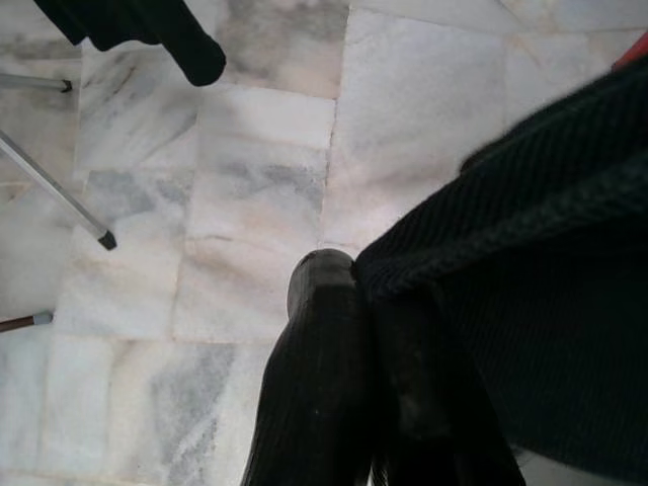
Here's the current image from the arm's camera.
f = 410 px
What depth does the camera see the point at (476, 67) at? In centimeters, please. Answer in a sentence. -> Looking through the camera, the point at (476, 67) is about 79.6 cm away.
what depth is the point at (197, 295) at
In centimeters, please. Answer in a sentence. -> Judging by eye, the point at (197, 295) is 77.5 cm from the camera.
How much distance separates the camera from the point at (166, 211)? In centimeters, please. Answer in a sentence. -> The point at (166, 211) lies at roughly 83.0 cm from the camera.
